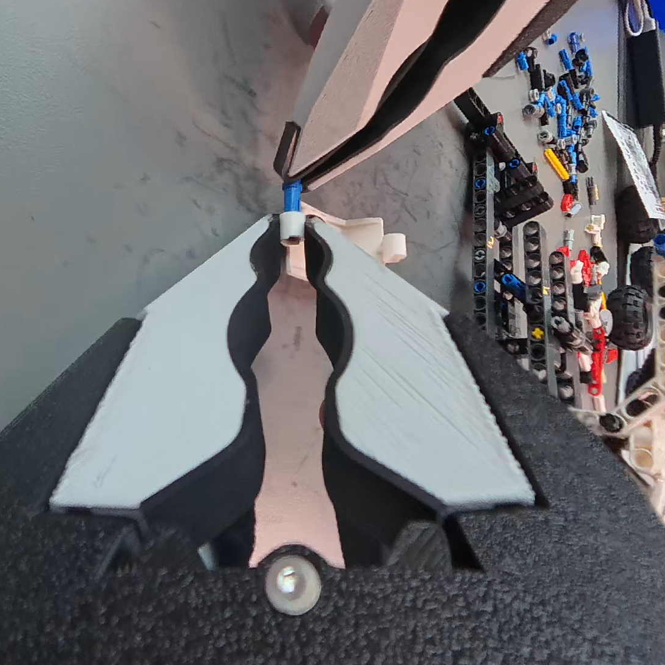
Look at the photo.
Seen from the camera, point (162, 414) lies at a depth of 3 inches.
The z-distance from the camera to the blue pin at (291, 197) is 5 inches.
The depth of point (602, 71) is 18 inches.
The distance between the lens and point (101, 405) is 3 inches.
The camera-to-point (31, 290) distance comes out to 4 inches.
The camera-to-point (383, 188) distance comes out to 8 inches.
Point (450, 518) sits 3 inches from the camera.
